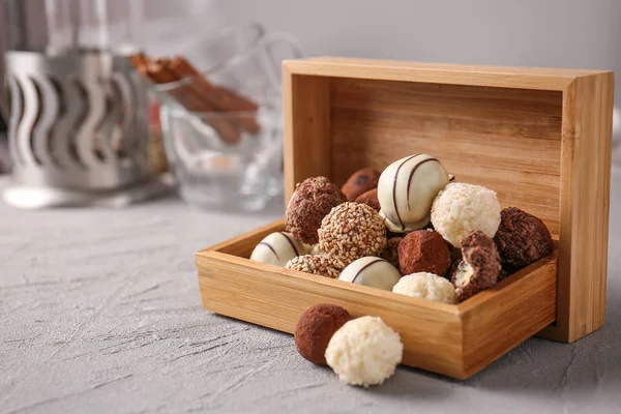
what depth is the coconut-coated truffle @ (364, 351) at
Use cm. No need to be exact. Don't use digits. forty-five centimetres
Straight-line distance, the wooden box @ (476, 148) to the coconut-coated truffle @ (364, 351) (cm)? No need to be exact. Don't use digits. fourteen centimetres
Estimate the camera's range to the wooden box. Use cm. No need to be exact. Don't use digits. fifty-five centimetres
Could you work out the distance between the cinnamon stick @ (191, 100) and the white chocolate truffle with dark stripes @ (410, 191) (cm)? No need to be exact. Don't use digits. twenty-five centimetres
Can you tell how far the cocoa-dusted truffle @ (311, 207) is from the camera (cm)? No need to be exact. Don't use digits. fifty-two centimetres
